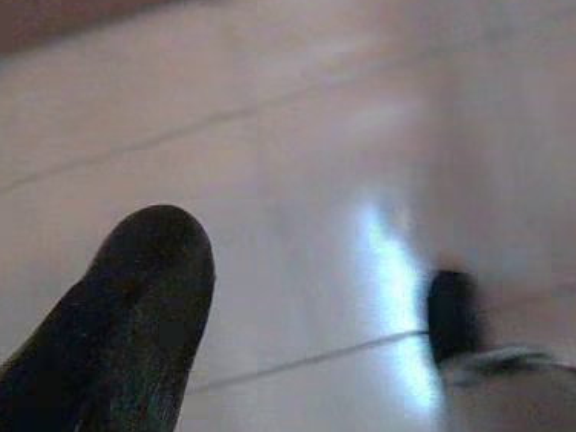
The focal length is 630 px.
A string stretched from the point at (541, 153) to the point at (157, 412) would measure sixty-four centimetres.
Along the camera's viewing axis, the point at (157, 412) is eight centimetres out.
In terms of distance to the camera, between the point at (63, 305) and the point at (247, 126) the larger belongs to the point at (247, 126).
